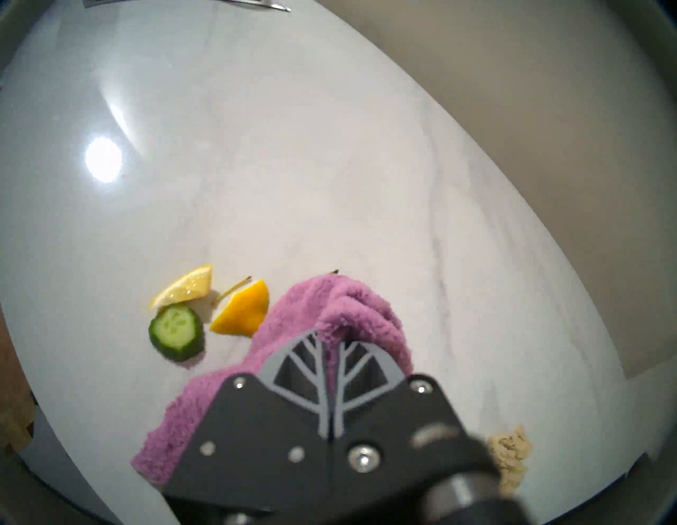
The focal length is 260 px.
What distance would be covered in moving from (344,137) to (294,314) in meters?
0.254

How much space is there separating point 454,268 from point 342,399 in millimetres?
252

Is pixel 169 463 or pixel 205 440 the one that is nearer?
pixel 205 440

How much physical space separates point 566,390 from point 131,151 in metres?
0.557

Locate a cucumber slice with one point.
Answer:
[175, 331]

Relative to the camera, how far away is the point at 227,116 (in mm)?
224

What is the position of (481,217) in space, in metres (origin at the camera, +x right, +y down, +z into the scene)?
(0.234, -0.066, 0.392)

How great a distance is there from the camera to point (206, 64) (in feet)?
0.825

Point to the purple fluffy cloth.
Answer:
(294,329)

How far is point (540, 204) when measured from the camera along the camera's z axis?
0.718 meters

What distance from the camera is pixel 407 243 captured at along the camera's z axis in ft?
0.855

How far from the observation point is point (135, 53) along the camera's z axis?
208mm

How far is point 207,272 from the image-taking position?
0.139 metres

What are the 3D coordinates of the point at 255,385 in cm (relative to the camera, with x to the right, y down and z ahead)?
(-2.2, 3.6, 7.0)

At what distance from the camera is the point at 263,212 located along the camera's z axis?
0.629 ft

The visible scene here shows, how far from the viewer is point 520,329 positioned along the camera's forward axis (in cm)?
29.4

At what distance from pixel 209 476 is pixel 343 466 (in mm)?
27

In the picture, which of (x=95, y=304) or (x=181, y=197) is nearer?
(x=95, y=304)

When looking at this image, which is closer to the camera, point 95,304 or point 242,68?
point 95,304
